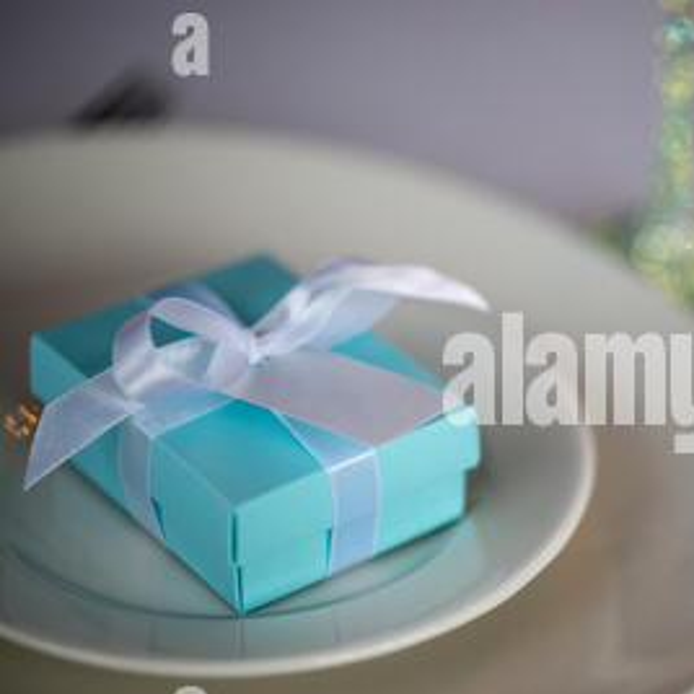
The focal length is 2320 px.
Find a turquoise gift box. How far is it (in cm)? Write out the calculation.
Location: (255, 459)
Endpoints: (32, 376), (446, 521)
Size in pixels = √((446 − 32)² + (521 − 376)²) = 439 px
True size ≈ 10.0 cm
Depth = focal length × true size / size in pixels = 2320 × 10.0 / 439 = 52.8 cm
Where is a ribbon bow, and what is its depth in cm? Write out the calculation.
Location: (257, 363)
Endpoints: (45, 410), (485, 306)
Size in pixels = √((485 − 45)² + (410 − 306)²) = 452 px
True size ≈ 10.6 cm
Depth = focal length × true size / size in pixels = 2320 × 10.6 / 452 = 54.4 cm
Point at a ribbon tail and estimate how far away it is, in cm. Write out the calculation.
Location: (76, 423)
Endpoints: (24, 475), (117, 387)
Size in pixels = √((117 − 24)² + (475 − 387)²) = 128 px
True size ≈ 3.0 cm
Depth = focal length × true size / size in pixels = 2320 × 3.0 / 128 = 54.4 cm
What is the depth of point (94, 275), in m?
0.641
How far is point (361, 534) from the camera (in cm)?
53.5
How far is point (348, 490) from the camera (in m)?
0.527
